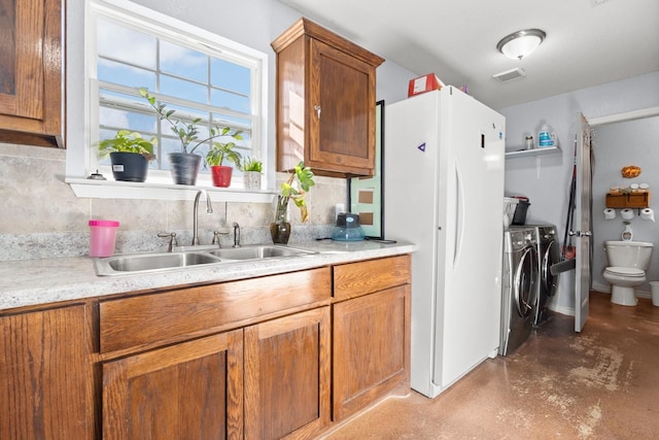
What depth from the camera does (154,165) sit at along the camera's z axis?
5.72ft

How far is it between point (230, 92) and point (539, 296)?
316 centimetres

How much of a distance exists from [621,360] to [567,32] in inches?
98.1

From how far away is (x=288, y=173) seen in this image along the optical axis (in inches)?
84.7

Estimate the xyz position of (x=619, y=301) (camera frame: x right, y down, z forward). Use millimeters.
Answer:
(3512, 986, 3855)

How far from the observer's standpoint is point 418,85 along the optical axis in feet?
7.23

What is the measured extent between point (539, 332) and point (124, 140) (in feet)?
11.9

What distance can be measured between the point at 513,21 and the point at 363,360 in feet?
8.15

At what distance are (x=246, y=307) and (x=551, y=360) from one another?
8.10 ft

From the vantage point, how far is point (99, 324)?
910mm

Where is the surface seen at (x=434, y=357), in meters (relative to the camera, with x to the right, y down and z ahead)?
(0.64, 0.83, 1.93)

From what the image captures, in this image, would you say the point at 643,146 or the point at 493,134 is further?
the point at 643,146

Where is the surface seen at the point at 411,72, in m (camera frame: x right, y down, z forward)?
(0.79, -1.42, 3.08)

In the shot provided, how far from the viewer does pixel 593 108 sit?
339 centimetres

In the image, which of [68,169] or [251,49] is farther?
[251,49]

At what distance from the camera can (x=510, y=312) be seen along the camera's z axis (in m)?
2.49

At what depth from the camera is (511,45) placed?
2.45 m

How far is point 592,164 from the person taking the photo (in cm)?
437

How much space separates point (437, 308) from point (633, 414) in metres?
1.18

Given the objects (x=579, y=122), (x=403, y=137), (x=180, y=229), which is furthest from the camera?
(x=579, y=122)

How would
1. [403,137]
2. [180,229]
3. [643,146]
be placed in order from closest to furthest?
1. [180,229]
2. [403,137]
3. [643,146]

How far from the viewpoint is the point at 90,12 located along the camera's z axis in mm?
1526

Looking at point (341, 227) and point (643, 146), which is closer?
point (341, 227)
